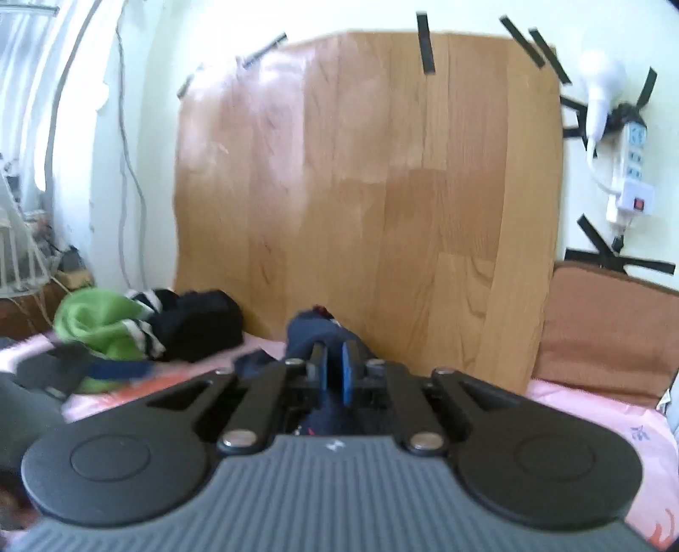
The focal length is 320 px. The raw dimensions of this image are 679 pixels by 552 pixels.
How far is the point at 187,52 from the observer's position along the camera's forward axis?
23.45 inches

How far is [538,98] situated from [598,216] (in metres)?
0.187

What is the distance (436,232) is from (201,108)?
1.852ft

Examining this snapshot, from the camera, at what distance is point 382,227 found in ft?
1.616

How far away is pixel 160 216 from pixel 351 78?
64.5 cm

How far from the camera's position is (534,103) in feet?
1.068

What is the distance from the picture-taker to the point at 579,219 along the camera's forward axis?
348 millimetres

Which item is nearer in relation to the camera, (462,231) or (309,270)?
(462,231)

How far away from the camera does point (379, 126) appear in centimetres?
44.1

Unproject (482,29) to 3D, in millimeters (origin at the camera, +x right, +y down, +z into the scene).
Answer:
(210, -358, 316)

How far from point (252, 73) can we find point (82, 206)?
696 mm

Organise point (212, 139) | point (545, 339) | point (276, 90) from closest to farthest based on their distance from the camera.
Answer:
point (545, 339), point (276, 90), point (212, 139)

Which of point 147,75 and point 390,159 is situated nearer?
point 390,159

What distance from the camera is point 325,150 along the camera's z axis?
49.4 centimetres

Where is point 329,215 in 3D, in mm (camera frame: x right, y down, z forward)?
(-14, -103, 528)

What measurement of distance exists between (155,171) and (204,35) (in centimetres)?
40.2

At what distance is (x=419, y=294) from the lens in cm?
49.7

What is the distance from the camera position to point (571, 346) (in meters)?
0.393

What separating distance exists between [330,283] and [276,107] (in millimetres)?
340

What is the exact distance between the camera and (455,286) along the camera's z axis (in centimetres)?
46.4

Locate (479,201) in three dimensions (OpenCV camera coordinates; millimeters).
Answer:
(202, -108, 410)

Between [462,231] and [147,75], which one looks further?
[147,75]

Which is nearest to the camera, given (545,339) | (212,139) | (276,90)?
(545,339)
